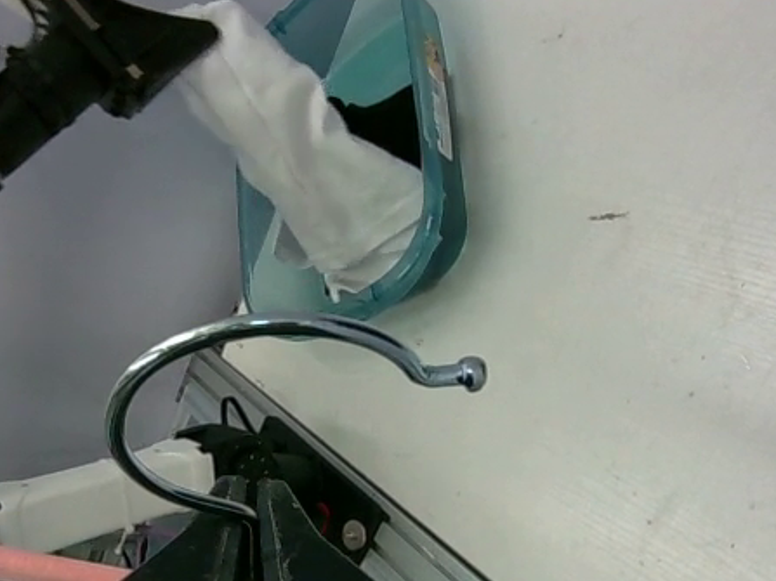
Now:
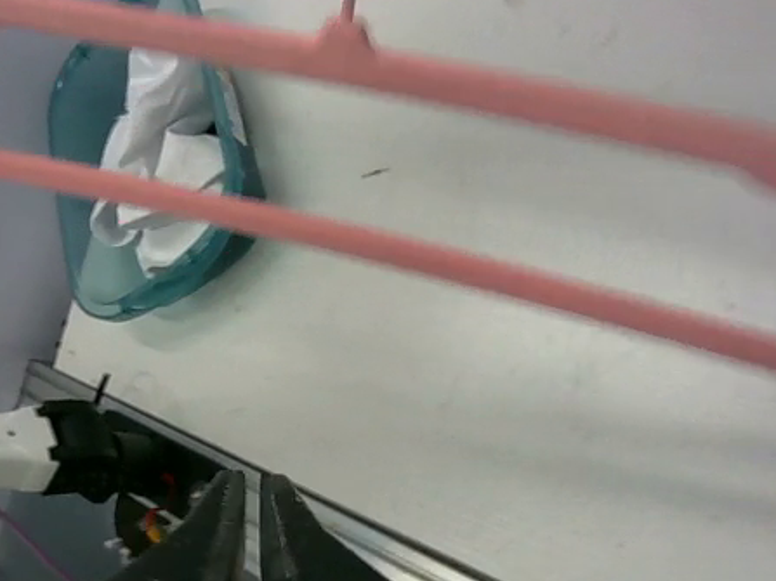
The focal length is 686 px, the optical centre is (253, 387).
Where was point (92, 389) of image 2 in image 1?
[256, 388]
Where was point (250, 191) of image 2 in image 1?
[451, 214]
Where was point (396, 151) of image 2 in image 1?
[639, 196]
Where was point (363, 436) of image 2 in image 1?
[548, 525]
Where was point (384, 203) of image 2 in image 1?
[613, 258]
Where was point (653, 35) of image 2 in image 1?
out of view
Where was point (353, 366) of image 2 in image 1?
[546, 443]
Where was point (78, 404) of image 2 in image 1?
[243, 429]
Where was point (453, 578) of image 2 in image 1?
out of view
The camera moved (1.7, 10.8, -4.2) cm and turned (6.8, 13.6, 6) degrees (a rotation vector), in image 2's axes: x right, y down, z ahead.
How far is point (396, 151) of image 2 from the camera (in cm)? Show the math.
In image 1: (639, 196)
Lens distortion: small
Corrected for the turn = (639, 196) rotated by (-6.8, -13.6, -6) degrees = (425, 268)
Parallax in y = 268 - 151 = 117 px
Pixels from centre = 268 - 387 = -119 px
Depth = (focal length × move down - pixels from centre × move ahead) / parallax = (686 × 10.8 - (-119) × (-4.2)) / 117 = (7408.8 - 499.8) / 117 = 6909 / 117 = 59.1 cm
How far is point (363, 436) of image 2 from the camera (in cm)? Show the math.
In image 1: (548, 525)
Lens distortion: small
Corrected for the turn = (548, 525) rotated by (-6.8, -13.6, -6) degrees = (391, 577)
Parallax in y = 577 - 436 = 141 px
Pixels from centre = 577 - 387 = 190 px
Depth = (focal length × move down - pixels from centre × move ahead) / parallax = (686 × 10.8 - 190 × (-4.2)) / 141 = (7408.8 - (-798)) / 141 = 8206.8 / 141 = 58.2 cm
